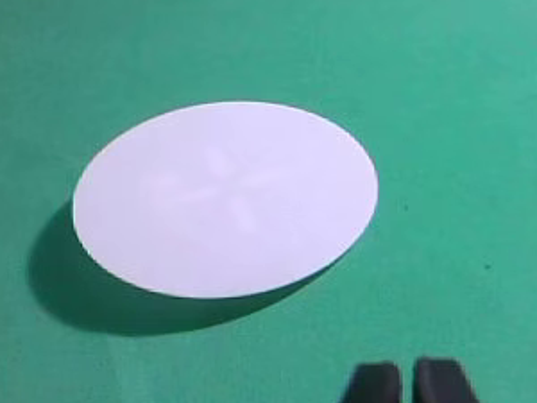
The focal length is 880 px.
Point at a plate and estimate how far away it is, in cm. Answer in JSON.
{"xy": [224, 197], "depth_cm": 34.4}
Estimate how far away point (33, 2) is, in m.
0.517
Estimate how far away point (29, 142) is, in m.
0.404
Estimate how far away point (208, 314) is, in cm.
30.8
